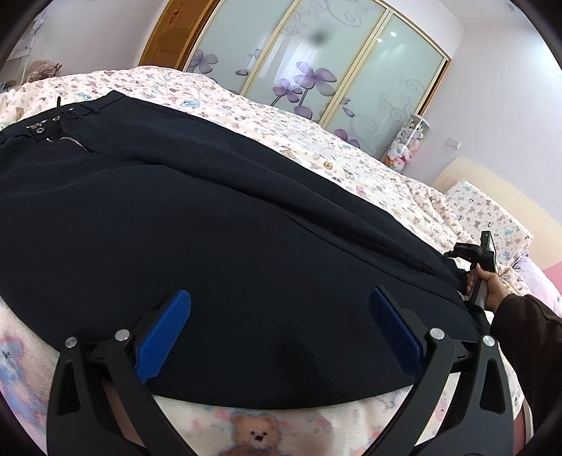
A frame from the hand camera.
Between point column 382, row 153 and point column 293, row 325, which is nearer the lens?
Point column 293, row 325.
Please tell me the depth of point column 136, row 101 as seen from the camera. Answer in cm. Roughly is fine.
Its depth is about 31 centimetres.
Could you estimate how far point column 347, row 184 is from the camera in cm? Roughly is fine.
48 centimetres or so.
